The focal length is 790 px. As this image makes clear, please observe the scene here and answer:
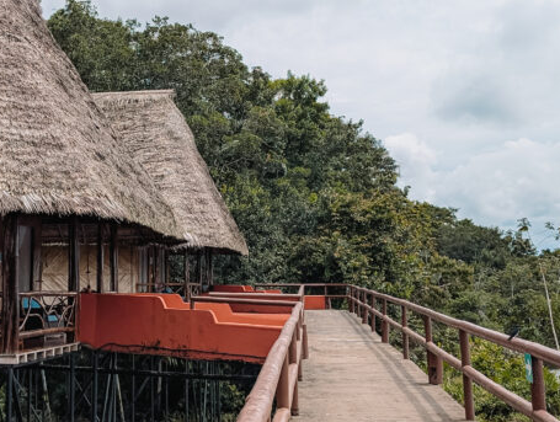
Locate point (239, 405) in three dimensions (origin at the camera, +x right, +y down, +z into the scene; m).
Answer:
(-1.31, 6.04, 24.80)

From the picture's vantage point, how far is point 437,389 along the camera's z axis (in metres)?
7.90

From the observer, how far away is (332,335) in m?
14.1

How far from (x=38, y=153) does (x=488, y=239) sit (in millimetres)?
45127

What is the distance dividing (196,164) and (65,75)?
9.92 metres

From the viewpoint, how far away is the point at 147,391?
23495mm

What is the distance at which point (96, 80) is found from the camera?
1192 inches

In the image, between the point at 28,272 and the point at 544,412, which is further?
the point at 28,272

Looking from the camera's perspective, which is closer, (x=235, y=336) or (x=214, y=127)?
(x=235, y=336)

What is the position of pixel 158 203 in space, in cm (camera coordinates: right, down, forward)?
(-214, -13, 1365)

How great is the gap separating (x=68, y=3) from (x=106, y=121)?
20347mm

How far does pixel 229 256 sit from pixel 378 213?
5.73 meters

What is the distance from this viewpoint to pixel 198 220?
19.6 m

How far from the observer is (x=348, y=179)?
3775 cm

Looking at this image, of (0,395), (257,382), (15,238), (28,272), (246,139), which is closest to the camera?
(257,382)

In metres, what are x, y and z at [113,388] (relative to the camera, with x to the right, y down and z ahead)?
(-2.84, 3.03, 13.28)

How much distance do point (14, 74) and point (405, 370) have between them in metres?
6.03

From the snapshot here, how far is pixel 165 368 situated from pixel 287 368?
60.9ft

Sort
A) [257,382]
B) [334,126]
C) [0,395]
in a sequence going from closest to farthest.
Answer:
[257,382]
[0,395]
[334,126]

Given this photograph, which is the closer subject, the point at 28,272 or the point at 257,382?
the point at 257,382

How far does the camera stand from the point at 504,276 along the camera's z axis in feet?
142

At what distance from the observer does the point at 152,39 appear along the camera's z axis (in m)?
31.7

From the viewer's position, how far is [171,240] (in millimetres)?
15628
